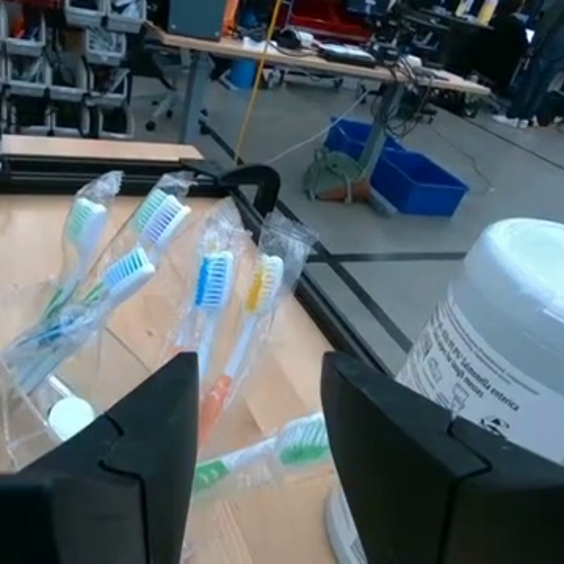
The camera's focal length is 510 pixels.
1. In which lateral direction, left or right, does the toothbrush at (293, 448) sit relative to the gripper?
Right.
2. In this wrist-cam shot, should you move up or down to point straight at the toothbrush at (293, 448)?
Down.
